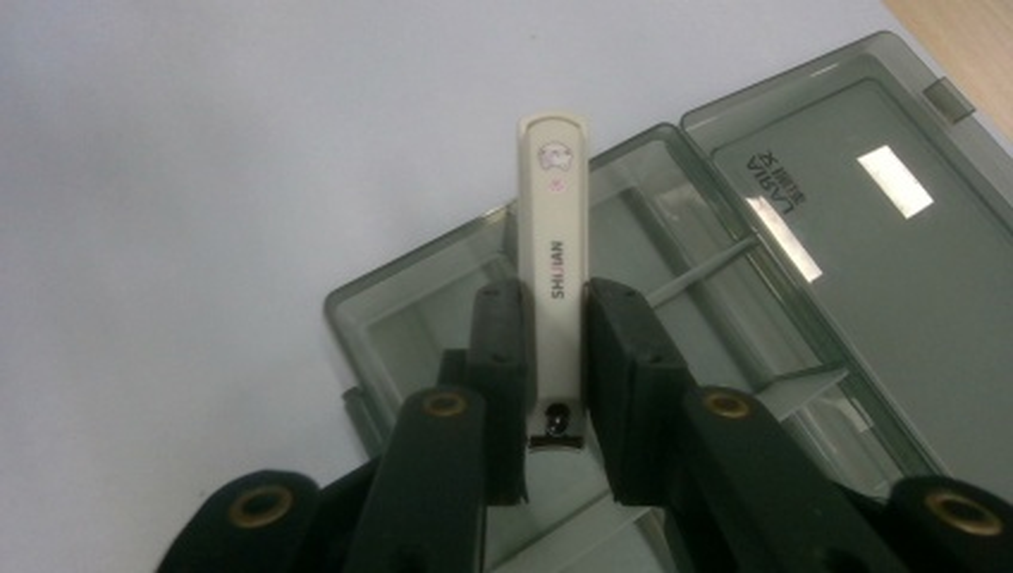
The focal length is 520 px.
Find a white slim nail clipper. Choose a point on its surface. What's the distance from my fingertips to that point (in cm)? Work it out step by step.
Where the fingertips would meet: at (546, 316), depth ≈ 11.2 cm
White slim nail clipper: at (553, 132), depth ≈ 9.0 cm
Ahead = object depth − fingertip depth = 9.0 − 11.2 = -2.2 cm
Right of the fingertips ≈ -0.1 cm
Down from the fingertips ≈ -3.3 cm
Straight-line distance = √(ahead² + right² + down²) = √((-2.2)² + (-0.1)² + (-3.3)²) = 4.0 cm
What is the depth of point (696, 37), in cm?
23.8
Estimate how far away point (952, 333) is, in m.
0.20
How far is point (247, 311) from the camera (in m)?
0.19
